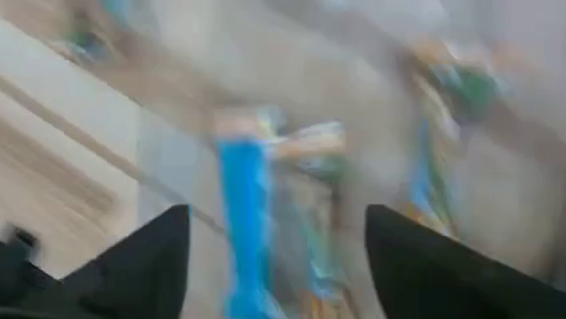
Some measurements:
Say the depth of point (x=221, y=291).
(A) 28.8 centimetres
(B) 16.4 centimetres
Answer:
A
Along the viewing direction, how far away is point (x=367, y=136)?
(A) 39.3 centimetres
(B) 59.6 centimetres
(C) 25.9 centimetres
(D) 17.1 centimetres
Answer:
C
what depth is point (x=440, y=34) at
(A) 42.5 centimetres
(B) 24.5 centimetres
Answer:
B
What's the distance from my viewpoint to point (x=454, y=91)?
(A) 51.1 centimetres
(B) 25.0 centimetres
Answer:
B
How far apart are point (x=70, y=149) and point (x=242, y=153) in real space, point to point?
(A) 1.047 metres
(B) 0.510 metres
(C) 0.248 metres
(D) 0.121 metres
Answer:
D
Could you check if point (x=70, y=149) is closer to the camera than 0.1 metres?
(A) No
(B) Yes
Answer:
A
